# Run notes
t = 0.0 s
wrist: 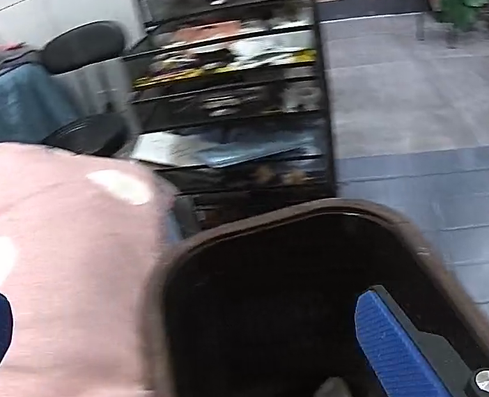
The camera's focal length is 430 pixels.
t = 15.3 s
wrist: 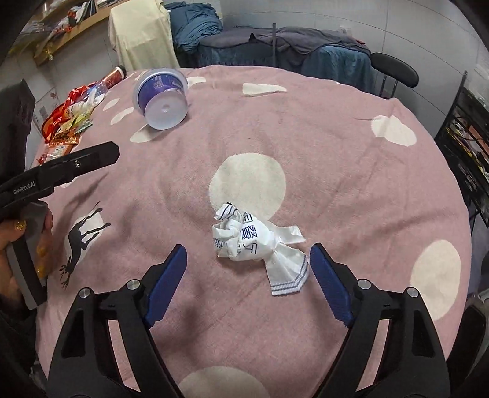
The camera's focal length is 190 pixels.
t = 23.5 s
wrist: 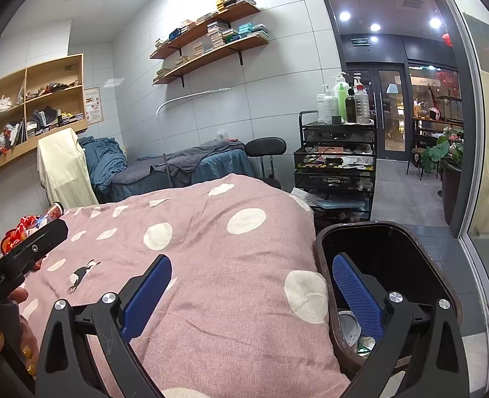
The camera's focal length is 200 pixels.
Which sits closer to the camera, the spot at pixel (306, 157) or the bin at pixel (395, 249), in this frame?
The bin at pixel (395, 249).
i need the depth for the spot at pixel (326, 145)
31.6 in.
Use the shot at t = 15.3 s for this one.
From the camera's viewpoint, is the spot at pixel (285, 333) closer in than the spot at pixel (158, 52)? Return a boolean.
True
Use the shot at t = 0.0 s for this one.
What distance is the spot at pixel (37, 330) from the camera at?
8.8 in.
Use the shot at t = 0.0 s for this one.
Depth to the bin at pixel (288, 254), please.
14.7 in.
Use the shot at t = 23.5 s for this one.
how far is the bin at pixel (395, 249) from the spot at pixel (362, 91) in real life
27.6 in.
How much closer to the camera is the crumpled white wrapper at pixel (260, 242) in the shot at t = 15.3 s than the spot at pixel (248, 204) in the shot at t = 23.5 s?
10.3 in.
